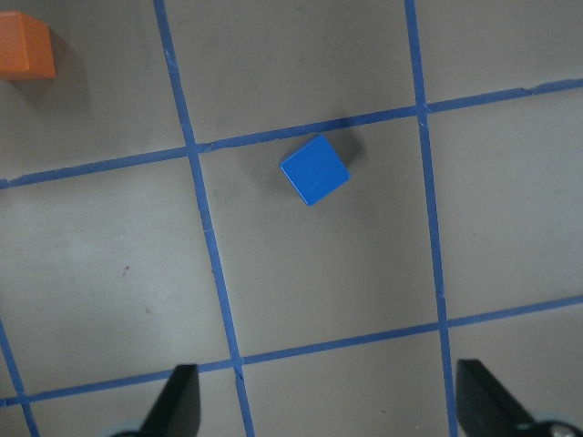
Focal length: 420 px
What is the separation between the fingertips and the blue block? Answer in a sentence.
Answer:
Distance from the claw tips to the blue block is estimated at 25.3 cm.
